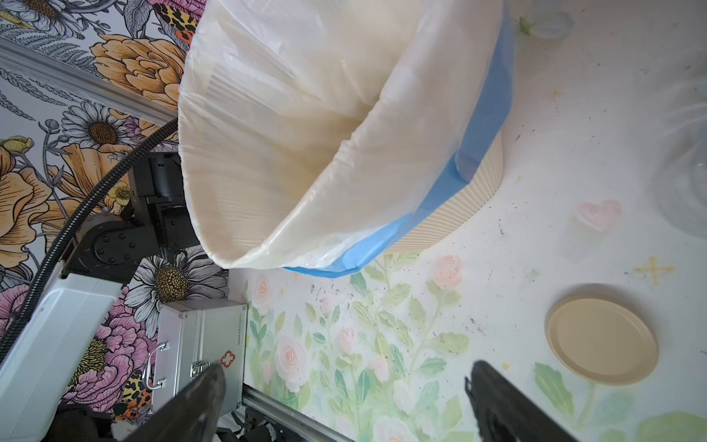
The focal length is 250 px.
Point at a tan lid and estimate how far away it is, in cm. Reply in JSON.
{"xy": [602, 341], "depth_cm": 25.6}
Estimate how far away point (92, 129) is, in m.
0.597
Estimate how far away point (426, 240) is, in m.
0.346
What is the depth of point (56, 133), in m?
0.553
